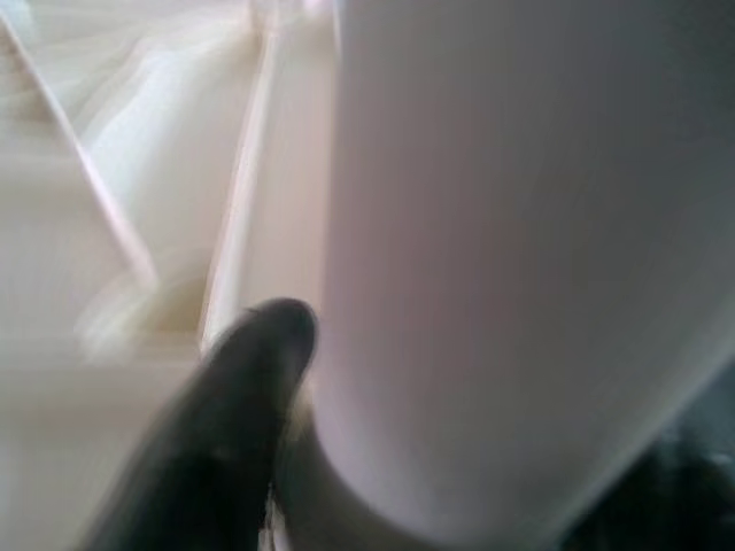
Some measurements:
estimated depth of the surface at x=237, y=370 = 0.066m
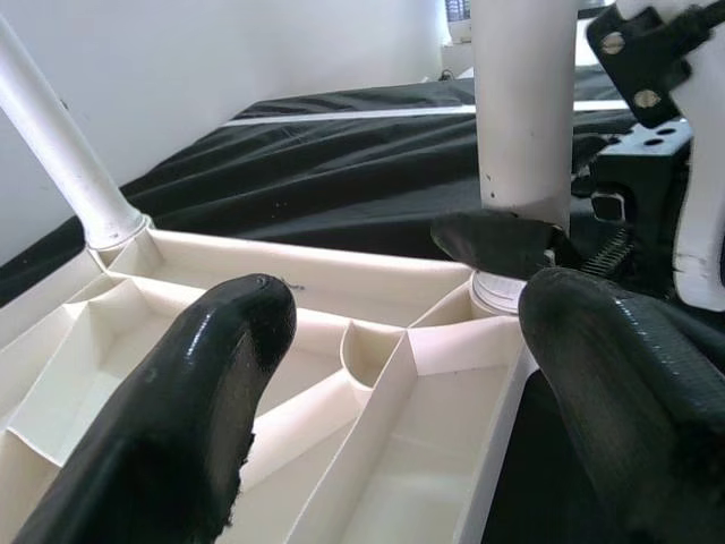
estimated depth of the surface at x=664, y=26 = 0.112m
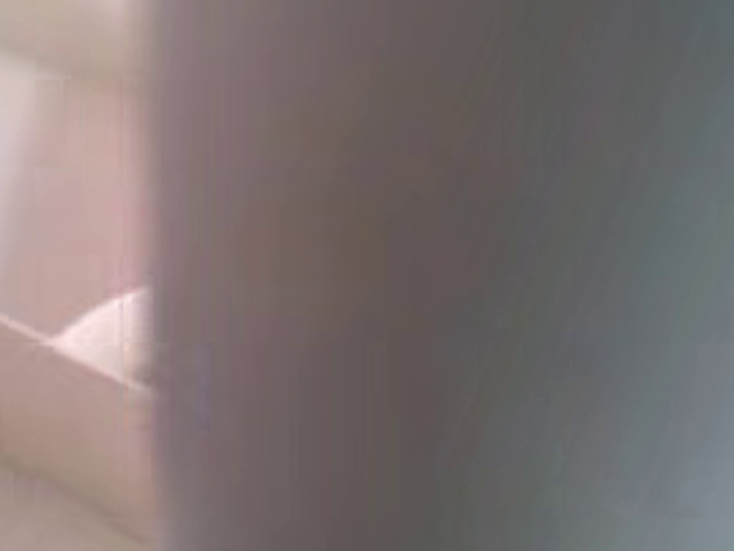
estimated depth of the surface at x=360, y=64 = 0.049m
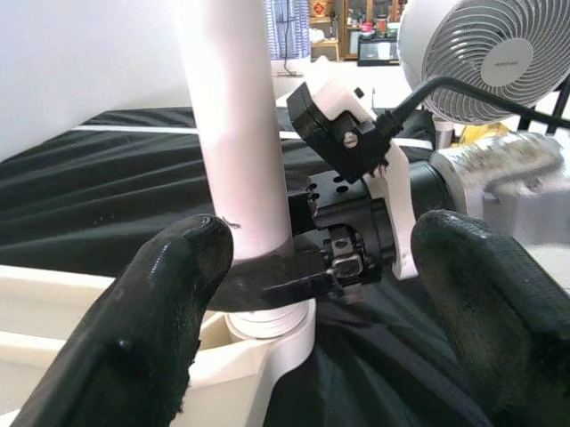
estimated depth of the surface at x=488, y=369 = 0.068m
